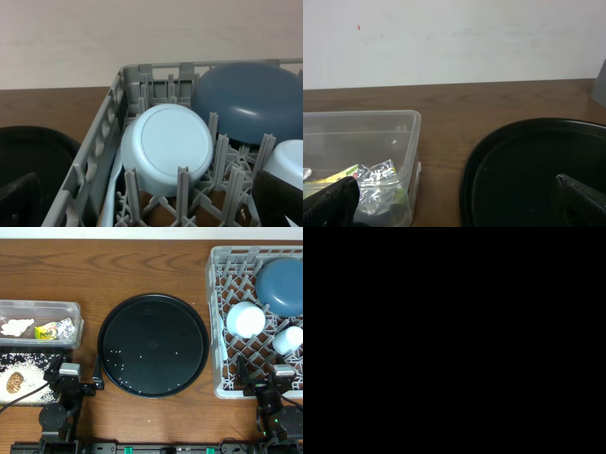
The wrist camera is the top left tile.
lateral correction for the rack at (x=97, y=156): left
left/right shift for the pale-blue bowl at (x=167, y=148) (cm; count right as positive): 2.2
the rack at (x=97, y=156) ahead of fingertips along the approach axis (cm): 14.6
